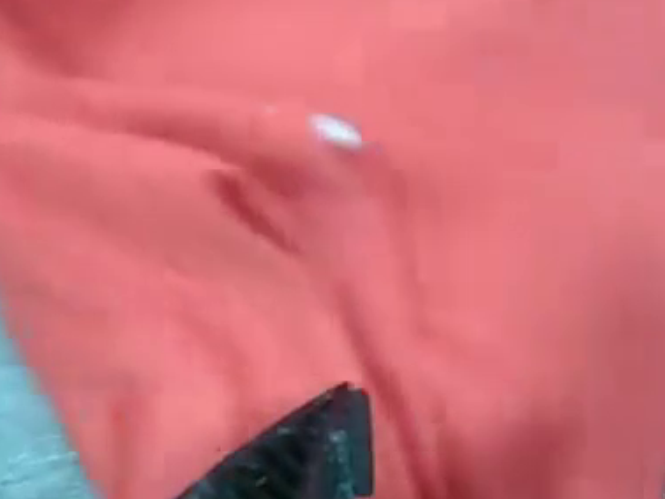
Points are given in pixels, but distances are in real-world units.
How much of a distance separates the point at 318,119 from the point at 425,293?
37 mm

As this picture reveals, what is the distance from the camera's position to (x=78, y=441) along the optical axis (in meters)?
0.15

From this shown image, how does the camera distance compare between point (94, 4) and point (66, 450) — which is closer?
point (94, 4)

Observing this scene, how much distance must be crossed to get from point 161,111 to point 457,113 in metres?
0.05

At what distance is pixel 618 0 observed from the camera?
5.49 inches

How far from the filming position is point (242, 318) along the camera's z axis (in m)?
0.14

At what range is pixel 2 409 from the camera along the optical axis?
0.16 meters

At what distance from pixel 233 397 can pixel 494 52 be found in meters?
0.08

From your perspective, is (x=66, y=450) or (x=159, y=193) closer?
(x=159, y=193)

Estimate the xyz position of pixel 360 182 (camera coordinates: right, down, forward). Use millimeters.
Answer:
(5, -12, 143)

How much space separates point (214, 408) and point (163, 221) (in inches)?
1.35

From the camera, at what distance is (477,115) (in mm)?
145

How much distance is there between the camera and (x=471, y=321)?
14.8 cm

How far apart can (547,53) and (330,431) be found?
0.08 meters

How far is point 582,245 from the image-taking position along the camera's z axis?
148mm

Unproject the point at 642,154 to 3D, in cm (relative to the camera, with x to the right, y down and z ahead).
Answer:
(5.8, -1.8, 14.7)

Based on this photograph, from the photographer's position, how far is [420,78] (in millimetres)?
142

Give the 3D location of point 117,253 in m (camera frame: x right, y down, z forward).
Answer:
(-0.037, 0.001, 0.144)

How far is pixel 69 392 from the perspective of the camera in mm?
150
